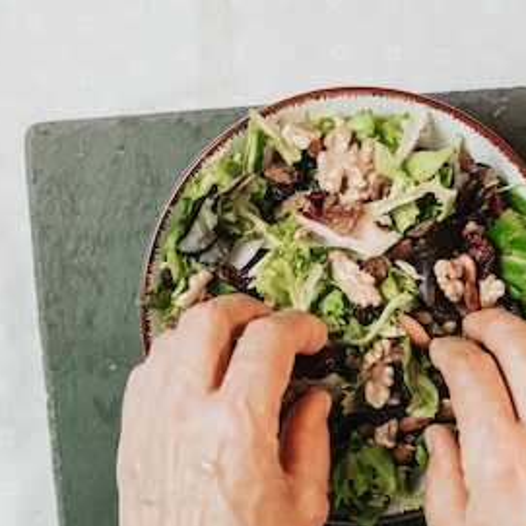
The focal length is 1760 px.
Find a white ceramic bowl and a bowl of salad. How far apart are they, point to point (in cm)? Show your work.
White ceramic bowl: at (433, 138), depth ≈ 85.5 cm
Bowl of salad: at (361, 263), depth ≈ 84.4 cm
Offset across the image ≈ 7.1 cm
Depth offset = 85.5 - 84.4 = 1.1 cm
Straight-line distance = √(offset across the image² + depth offset²) = √(7.1² + 1.1²) = 7.2 cm
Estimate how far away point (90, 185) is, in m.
0.93
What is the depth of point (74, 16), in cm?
93.7
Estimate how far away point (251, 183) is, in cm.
84.9
